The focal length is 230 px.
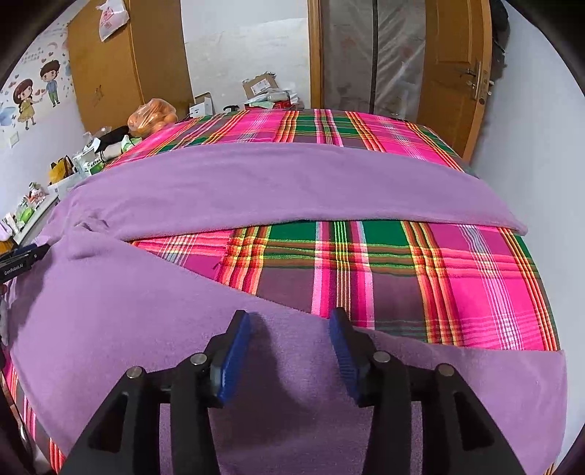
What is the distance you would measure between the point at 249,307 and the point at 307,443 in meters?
0.084

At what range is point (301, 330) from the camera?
118 millimetres

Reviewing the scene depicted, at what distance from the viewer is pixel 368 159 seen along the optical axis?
25.4 centimetres

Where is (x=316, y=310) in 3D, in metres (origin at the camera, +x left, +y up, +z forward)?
(-0.016, -0.033, 0.134)

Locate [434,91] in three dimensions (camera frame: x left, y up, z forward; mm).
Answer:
(-889, 1016, 872)

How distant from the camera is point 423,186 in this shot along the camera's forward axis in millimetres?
214

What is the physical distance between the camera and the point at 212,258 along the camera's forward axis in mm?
165

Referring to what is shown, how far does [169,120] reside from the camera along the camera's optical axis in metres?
0.887

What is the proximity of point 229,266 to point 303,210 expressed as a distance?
7.9 cm

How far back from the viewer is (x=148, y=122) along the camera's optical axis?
82.6cm

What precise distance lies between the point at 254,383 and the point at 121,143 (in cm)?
127.8

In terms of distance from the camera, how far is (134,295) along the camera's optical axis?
5.36 inches

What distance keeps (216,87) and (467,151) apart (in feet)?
5.486

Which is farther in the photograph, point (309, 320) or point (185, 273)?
point (185, 273)

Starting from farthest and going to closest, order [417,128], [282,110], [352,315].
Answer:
[282,110] → [417,128] → [352,315]

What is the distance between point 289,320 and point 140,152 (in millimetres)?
498

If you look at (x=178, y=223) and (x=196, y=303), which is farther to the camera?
(x=178, y=223)

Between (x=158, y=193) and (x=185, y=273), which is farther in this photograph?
(x=158, y=193)

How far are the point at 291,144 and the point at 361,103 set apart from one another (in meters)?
1.634

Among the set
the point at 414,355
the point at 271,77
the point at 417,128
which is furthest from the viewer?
the point at 271,77

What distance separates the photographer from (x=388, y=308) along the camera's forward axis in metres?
0.130

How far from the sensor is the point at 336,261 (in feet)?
0.518

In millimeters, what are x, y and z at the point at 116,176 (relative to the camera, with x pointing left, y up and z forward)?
(303, 140, 287)
